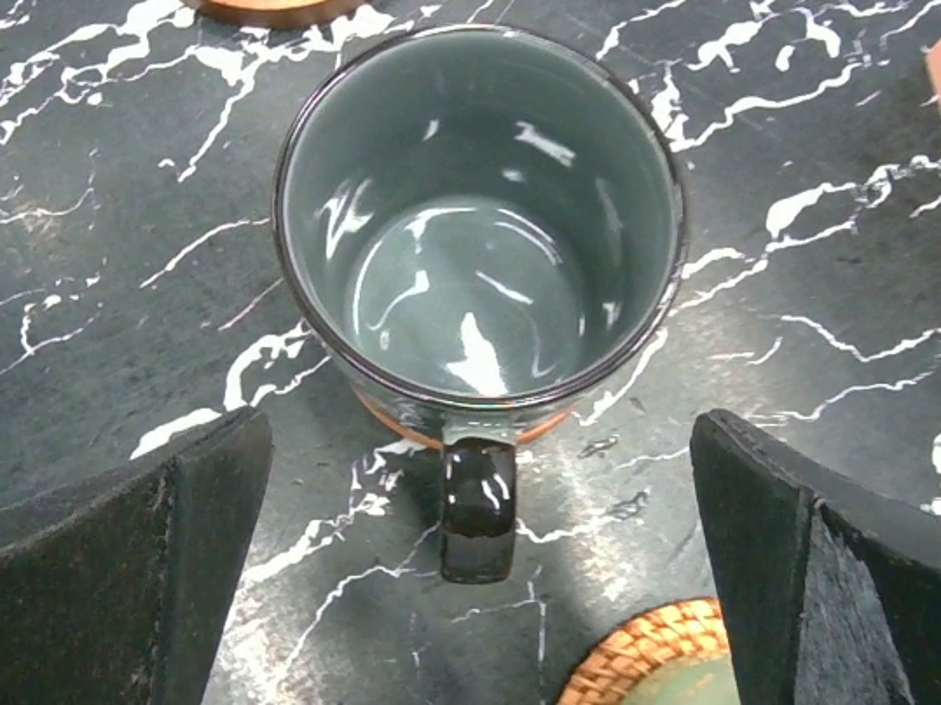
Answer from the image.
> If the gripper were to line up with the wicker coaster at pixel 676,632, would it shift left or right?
Right.
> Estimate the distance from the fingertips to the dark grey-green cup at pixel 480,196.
0.109m.
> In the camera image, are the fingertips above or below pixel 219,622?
Above.
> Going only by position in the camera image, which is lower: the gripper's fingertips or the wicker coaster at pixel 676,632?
The wicker coaster at pixel 676,632.
